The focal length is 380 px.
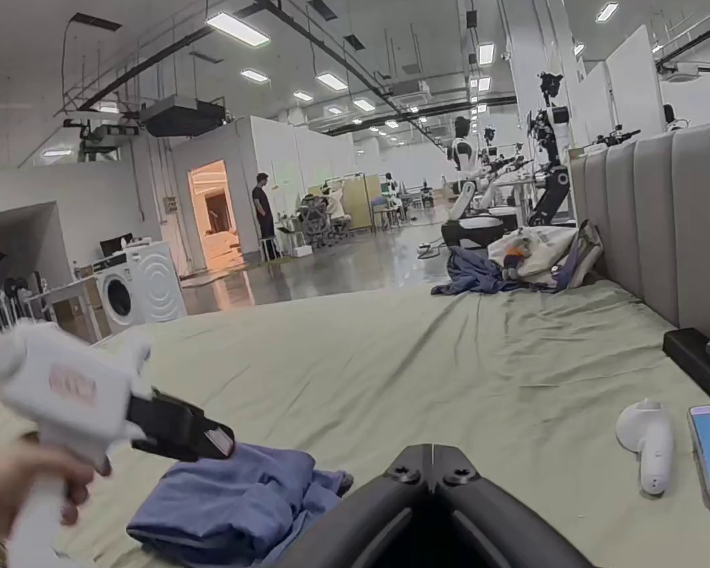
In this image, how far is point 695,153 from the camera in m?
0.373

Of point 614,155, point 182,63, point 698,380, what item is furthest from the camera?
point 182,63

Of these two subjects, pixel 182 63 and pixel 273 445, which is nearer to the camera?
pixel 273 445

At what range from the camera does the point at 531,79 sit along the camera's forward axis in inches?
201.39

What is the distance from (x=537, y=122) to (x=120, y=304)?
3.770 meters

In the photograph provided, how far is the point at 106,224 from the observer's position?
6.803 meters

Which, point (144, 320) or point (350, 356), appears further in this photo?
point (144, 320)

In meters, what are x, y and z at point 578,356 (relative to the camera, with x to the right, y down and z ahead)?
(0.358, 0.118, 0.531)

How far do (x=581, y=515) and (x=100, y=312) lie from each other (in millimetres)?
4063

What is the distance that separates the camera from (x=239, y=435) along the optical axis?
0.547m

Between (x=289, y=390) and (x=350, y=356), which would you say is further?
(x=350, y=356)

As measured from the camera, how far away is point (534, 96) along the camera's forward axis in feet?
16.882

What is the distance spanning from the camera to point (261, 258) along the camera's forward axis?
736.1cm

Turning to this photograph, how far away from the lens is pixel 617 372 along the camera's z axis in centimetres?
44.8

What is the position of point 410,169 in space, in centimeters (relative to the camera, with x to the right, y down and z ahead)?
(108.4, -233.3, 744.5)

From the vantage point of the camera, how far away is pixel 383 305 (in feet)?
3.567

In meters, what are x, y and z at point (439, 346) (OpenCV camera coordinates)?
(0.163, 0.123, 0.717)

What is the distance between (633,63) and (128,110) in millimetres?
8453

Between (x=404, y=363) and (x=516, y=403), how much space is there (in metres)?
0.249

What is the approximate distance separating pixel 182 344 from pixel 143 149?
7.919 meters

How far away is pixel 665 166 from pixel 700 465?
48.8 cm

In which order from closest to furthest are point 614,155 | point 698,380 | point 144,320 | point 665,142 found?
point 698,380
point 665,142
point 614,155
point 144,320

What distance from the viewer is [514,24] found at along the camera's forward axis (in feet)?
16.312
